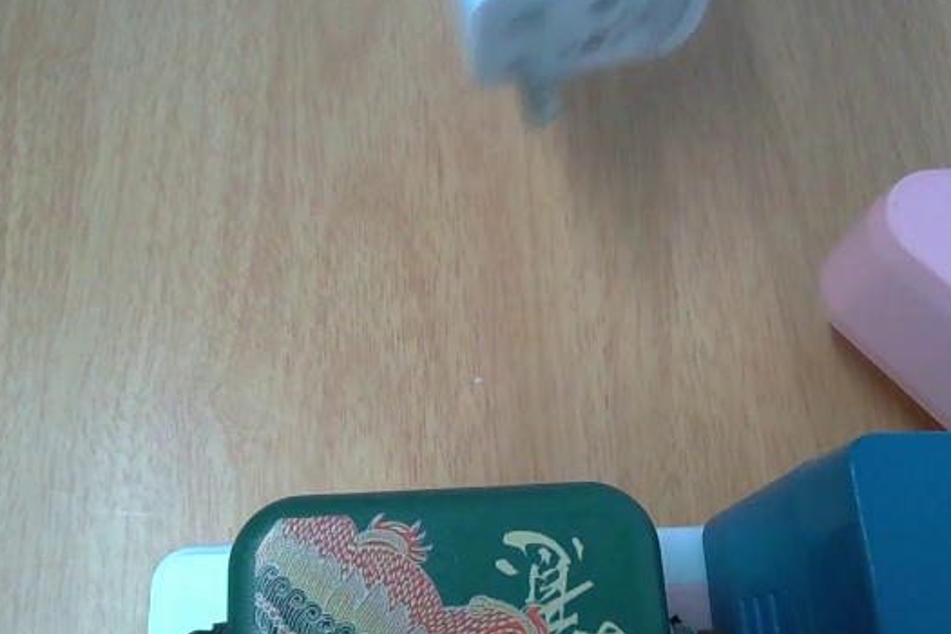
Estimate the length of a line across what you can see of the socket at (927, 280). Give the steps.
Actual size ≈ 5.1 cm
Endpoints: (927, 171), (927, 408)
Apparent size = 408 - 171 = 237 px
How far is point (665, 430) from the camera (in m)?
0.19
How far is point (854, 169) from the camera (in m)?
0.21
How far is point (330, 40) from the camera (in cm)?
22.4
